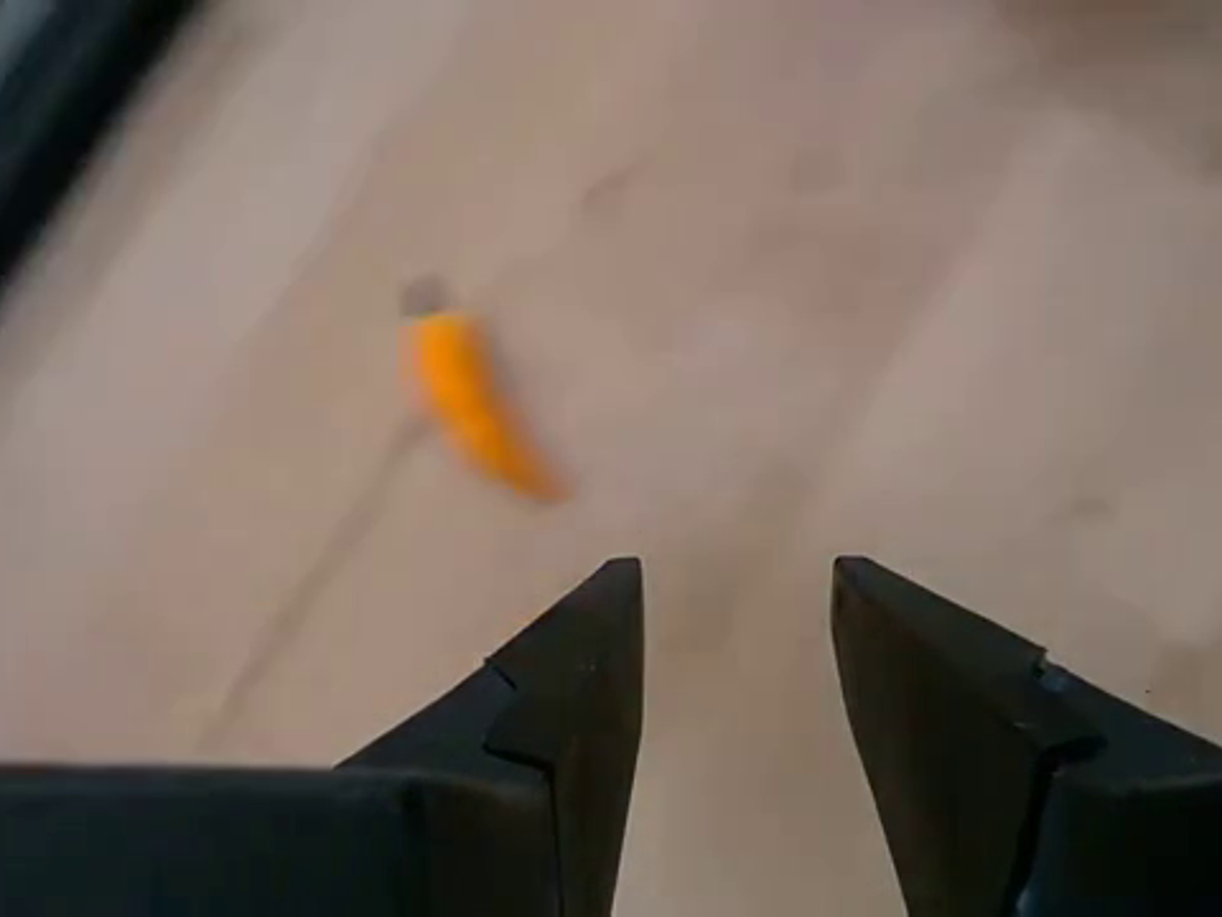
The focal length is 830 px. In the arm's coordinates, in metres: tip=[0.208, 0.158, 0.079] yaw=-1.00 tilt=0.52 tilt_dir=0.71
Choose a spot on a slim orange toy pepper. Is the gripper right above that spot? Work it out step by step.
Slim orange toy pepper: at (474, 406)
Where the gripper would land: (737, 607)
Offset right in the image ≈ -0.062 m
Offset up in the image ≈ 0.048 m
Image right, in the arm's axes = (cos(yaw), sin(yaw)) = (cos(-1.00), sin(-1.00)) = (0.540, -0.841)
Image up, in the arm's axes = (-sin(yaw), cos(yaw)) = (0.841, 0.540)
Move = offset right · image right + offset up · image up = -0.062 · (0.540, -0.841) + 0.048 · (0.841, 0.540) = (0.007, 0.078) m
Target = tip + move = (0.208, 0.158) + (0.007, 0.078) = (0.215, 0.236) m
Distance to move = √(0.007² + 0.078²) = 0.078 m
Lined up (within 0.02 m)? 0.078 ≥ 0.02, so no
